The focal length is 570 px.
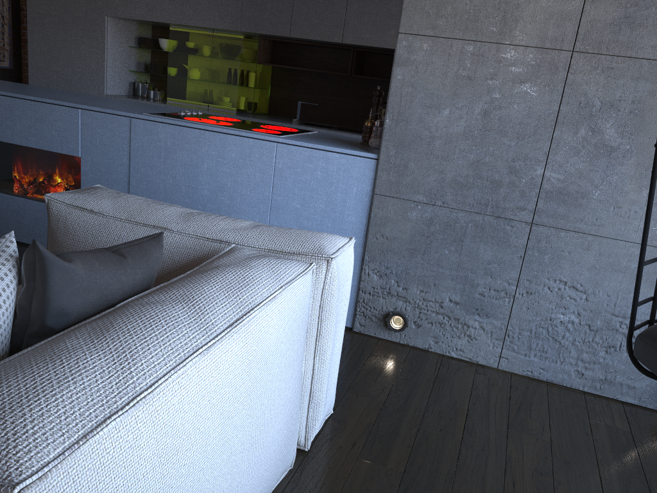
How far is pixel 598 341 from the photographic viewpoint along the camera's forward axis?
7.70ft

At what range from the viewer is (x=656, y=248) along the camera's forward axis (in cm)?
220

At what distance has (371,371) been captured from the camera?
7.74 ft

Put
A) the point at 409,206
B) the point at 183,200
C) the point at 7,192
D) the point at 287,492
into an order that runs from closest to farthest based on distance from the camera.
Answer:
the point at 287,492 → the point at 409,206 → the point at 183,200 → the point at 7,192

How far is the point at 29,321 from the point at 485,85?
185 cm

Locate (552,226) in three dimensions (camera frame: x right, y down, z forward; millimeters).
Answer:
(904, -97, 2300)

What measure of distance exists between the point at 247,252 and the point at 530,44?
1.41m

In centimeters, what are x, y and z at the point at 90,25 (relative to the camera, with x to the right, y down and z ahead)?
(-226, -213, 541)

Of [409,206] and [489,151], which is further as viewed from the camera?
[409,206]

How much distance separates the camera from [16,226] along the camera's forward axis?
3246mm

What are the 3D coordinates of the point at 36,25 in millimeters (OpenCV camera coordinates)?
(-2882, -2210, 5611)

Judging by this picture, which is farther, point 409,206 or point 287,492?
point 409,206

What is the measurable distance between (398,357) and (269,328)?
1.34 m

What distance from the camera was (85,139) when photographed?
2.96 meters

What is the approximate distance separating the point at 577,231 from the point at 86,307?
1.87m

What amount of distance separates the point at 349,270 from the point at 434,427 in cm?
68

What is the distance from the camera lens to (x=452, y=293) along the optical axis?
2.50m

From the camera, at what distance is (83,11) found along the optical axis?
5402 mm

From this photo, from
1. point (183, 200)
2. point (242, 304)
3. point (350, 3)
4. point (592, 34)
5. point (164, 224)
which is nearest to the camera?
point (242, 304)

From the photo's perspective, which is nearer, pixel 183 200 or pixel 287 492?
pixel 287 492

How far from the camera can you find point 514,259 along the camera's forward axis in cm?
238

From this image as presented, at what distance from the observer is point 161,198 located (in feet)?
9.47

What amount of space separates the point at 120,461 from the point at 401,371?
66.9 inches
